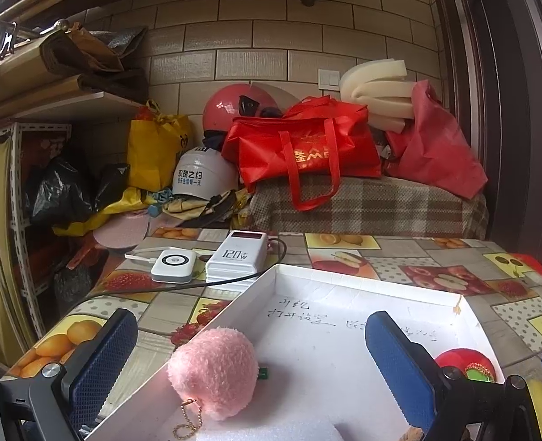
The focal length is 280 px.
Which of the two, the spot at 26,249 or the spot at 149,65, is further from the camera? Reply in plain English.
The spot at 149,65 is farther.

Camera-to-spot at 300,326 range in cm? Reply in plain English.
I'd say 27.8 centimeters.

what is distance of the spot at 476,178 to the camera
Give it in cm. Reply in plain English.
Its depth is about 61.4 centimeters.

Along the viewing direction, how far away is the spot at 408,234 in cm? Reply in plain English.
Approximately 70.9 centimeters.

I'd like the distance from the camera to the spot at 449,156. Give it in cm. Reply in plain English.
63.8 centimeters or so.

